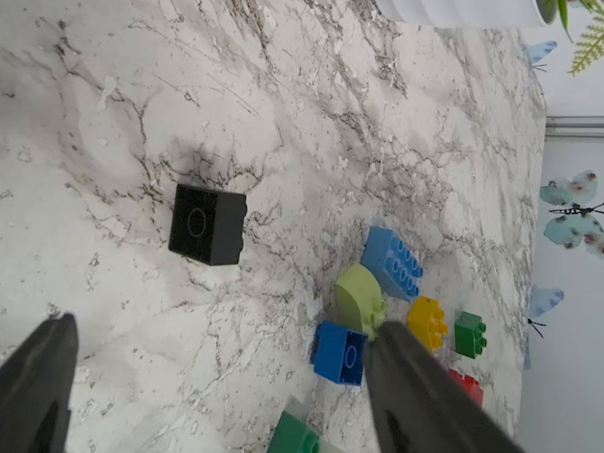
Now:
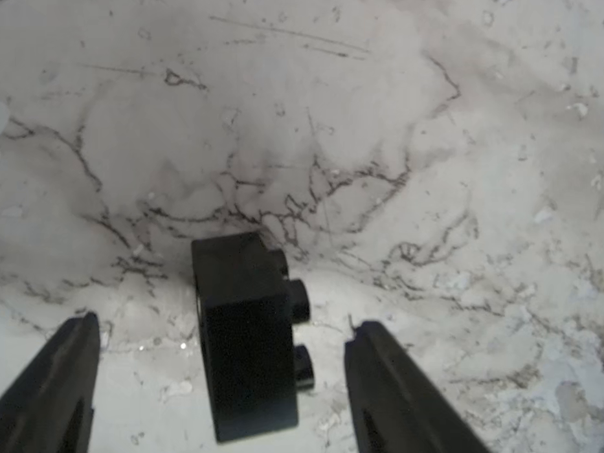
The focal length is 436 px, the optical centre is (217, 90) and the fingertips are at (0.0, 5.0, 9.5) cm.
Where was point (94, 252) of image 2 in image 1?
[133, 178]
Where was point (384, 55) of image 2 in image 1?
[262, 117]
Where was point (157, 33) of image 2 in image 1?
[186, 72]
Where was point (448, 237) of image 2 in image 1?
[271, 213]
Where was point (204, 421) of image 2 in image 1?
[160, 297]
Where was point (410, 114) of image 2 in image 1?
[266, 148]
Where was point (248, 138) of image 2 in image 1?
[210, 137]
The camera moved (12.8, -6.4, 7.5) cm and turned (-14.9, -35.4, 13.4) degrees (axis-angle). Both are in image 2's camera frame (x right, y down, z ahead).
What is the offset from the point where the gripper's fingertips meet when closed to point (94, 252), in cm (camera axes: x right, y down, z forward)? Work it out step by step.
Same point in image 1: (133, 178)
Lens distortion: small
Corrected for the turn = (133, 178) rotated by (14.9, 35.4, -13.4) degrees = (425, 47)
Shift in x = 425 - 94 = 331 px
Pixels from centre = 425 - 217 = 208 px
Depth = (focal length · move right - pixels from centre · move ahead) / shift = (436 · 12.8 - 208 · 7.5) / 331 = (5580.8 - 1560) / 331 = 4020.8 / 331 = 12.1 cm
Right of the camera ≈ -3.4 cm
Down from the camera ≈ 4.2 cm
From the fingertips = (right, down, depth) - fingertips = (-3.4, 4.2, 12.1) - (0.0, 5.0, 9.5) = (-3.4, -0.8, 2.6) cm
Between the fingers? no
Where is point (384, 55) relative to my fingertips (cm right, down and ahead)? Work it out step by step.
Same point in image 1: (262, 117)
Lens distortion: small
Corrected for the turn = (262, 117) rotated by (14.9, 35.4, -13.4) degrees = (596, -67)
Shift in x = 596 - 384 = 212 px
Pixels from centre = 596 - 217 = 379 px
Depth = (focal length · move right - pixels from centre · move ahead) / shift = (436 · 12.8 - 379 · 7.5) / 212 = (5580.8 - 2842.5) / 212 = 2738.3 / 212 = 12.9 cm
Right of the camera = (x - centre x) · depth / focal length = (384 - 217) · 12.9 / 436 = 4.9 cm
Down from the camera = (y - centre y) · depth / focal length = (55 - 90) · 12.9 / 436 = -1.0 cm
From the fingertips = (right, down, depth) - fingertips = (4.9, -1.0, 12.9) - (0.0, 5.0, 9.5) = (4.9, -6.0, 3.4) cm
Between the fingers? no
